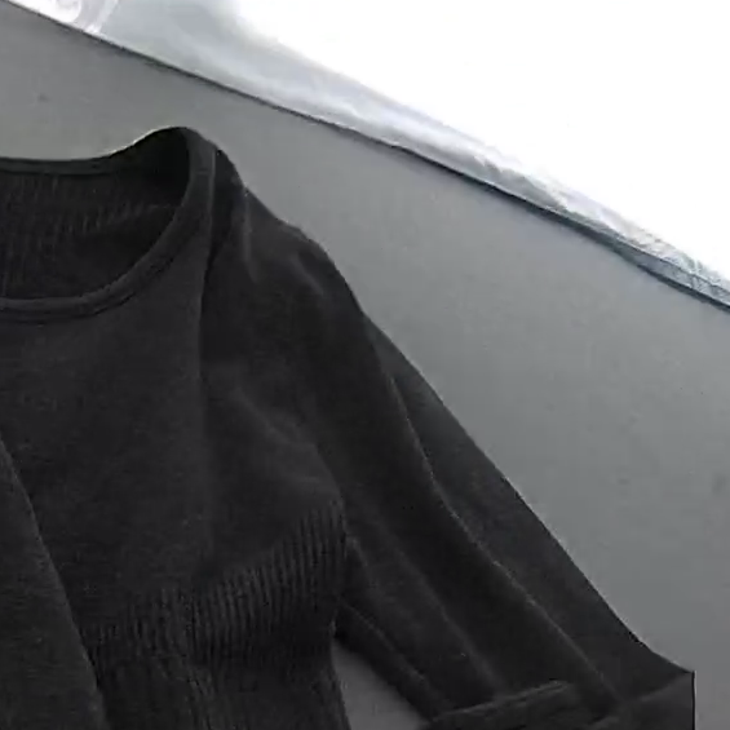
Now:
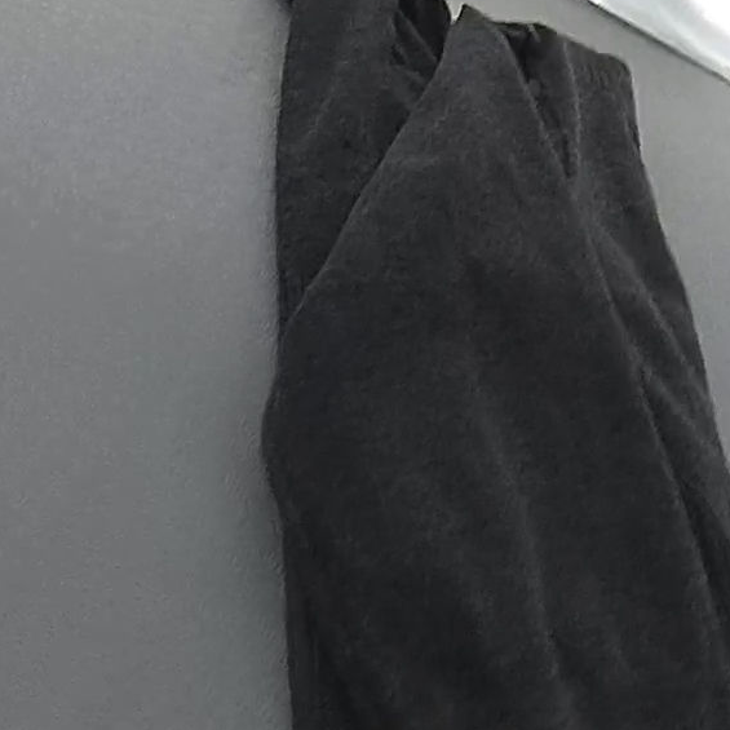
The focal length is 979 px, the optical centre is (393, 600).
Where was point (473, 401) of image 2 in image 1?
out of view
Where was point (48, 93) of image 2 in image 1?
out of view
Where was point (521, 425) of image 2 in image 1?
out of view
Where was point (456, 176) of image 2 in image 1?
out of view
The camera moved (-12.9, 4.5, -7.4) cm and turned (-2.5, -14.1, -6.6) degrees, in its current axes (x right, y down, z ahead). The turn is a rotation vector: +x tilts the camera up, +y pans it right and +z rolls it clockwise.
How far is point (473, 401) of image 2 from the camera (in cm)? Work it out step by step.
Same point in image 1: out of view, so can't triangulate
Depth by eye ≈ 28.7 cm
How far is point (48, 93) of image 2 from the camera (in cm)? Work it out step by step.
Same point in image 1: out of view, so can't triangulate
Depth by eye ≈ 29.1 cm
